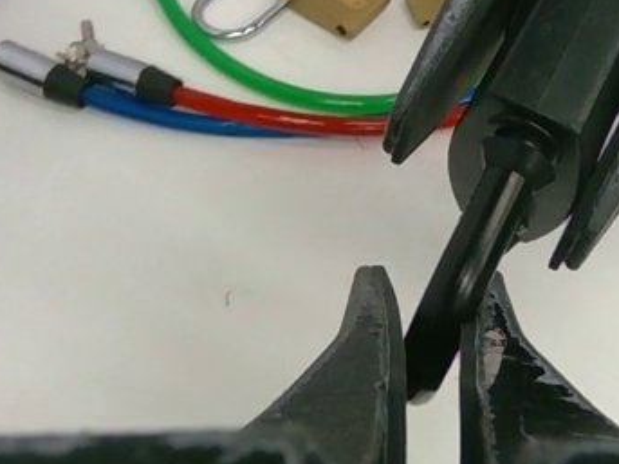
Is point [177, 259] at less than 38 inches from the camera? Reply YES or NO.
YES

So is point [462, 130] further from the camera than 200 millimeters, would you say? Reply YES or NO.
NO

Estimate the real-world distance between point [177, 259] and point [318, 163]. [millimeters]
105 millimeters

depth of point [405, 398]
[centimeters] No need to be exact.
9 centimeters

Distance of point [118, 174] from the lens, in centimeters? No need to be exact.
50 centimeters

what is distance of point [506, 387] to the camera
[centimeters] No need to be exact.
9 centimeters

